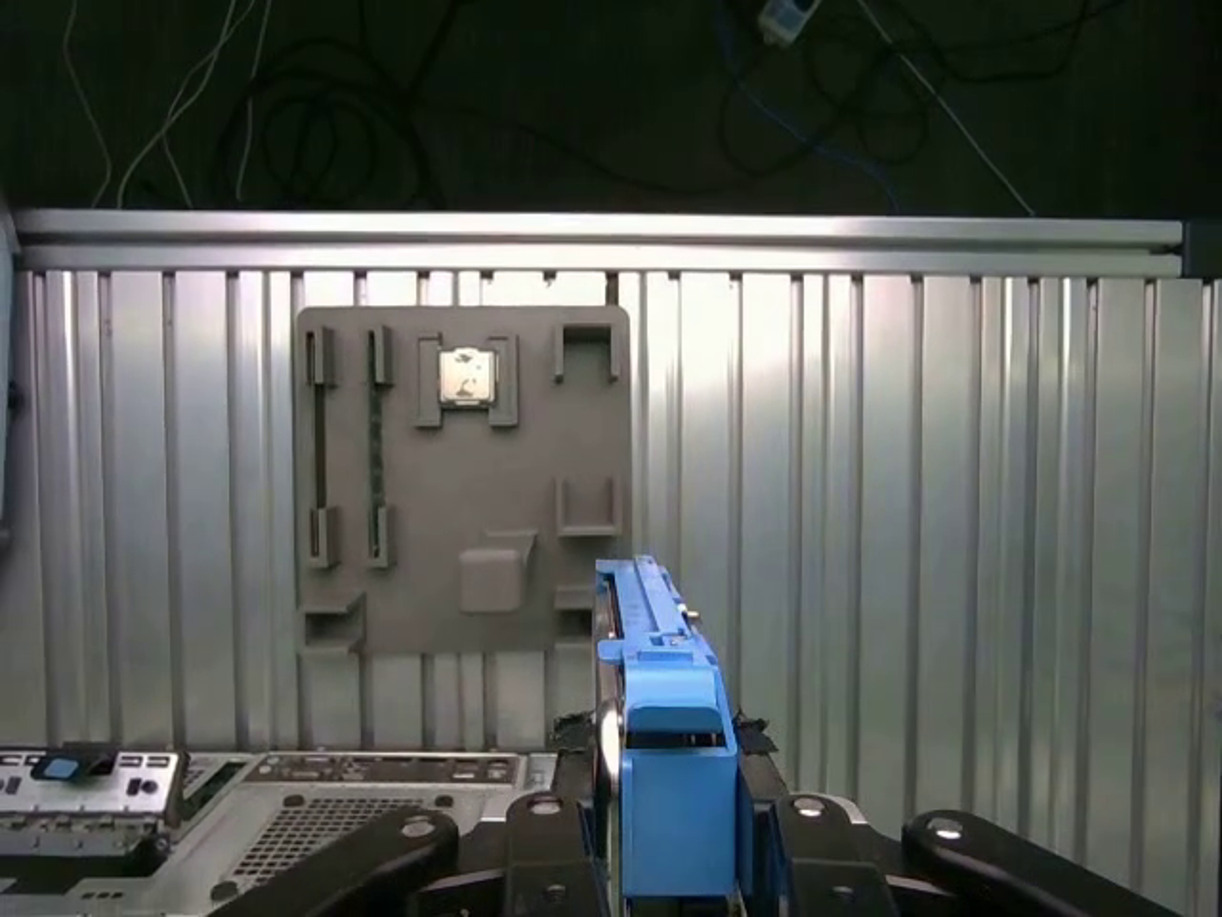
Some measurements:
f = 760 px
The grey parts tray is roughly 8 in across.
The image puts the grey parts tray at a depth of 18 in.
